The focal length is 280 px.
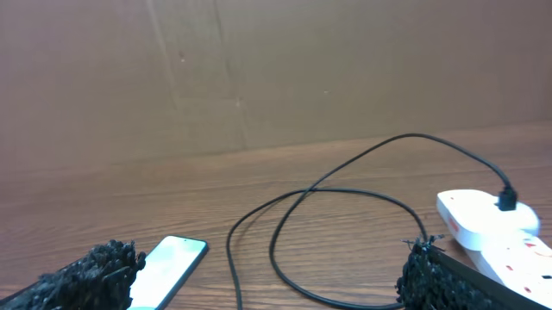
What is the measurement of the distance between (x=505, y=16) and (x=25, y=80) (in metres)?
1.027

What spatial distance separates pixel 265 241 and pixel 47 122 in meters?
0.696

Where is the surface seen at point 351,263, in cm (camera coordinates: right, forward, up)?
(8.9, 31.8, -12.6)

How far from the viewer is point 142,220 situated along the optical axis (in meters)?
0.467

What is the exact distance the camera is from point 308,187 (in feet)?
1.561

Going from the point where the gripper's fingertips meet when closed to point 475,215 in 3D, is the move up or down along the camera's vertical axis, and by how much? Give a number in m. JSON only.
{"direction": "down", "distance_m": 0.027}

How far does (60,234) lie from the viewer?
471 millimetres

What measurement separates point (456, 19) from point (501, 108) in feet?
0.672

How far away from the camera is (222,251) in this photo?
370 mm

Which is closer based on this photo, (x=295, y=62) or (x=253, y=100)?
(x=295, y=62)

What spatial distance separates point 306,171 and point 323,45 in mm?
251

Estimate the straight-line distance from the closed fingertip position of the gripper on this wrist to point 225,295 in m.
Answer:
0.251

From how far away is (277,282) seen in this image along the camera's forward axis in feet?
1.026

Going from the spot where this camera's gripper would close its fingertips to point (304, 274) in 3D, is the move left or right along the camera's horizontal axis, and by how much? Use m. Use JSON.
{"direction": "right", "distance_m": 0.036}

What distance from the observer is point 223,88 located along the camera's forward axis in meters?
0.614

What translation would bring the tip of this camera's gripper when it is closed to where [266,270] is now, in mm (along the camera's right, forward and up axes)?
(-7, 234, -103)

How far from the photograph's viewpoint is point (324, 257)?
33.2 centimetres

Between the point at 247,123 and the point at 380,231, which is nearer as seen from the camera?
the point at 380,231

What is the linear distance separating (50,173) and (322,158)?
0.722 metres

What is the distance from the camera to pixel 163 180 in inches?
23.36

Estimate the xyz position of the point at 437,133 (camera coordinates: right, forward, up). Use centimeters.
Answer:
(33.8, 57.3, 4.1)

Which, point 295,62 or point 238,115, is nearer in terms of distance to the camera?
point 295,62

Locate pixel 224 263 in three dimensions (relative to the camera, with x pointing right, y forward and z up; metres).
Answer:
(-0.061, 0.350, -0.138)

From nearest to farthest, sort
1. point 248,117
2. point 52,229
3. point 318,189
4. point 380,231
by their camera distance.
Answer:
point 380,231
point 318,189
point 52,229
point 248,117

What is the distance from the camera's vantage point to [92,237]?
44.7cm

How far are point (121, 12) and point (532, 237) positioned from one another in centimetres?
75.2

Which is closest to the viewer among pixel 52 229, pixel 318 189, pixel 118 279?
pixel 118 279
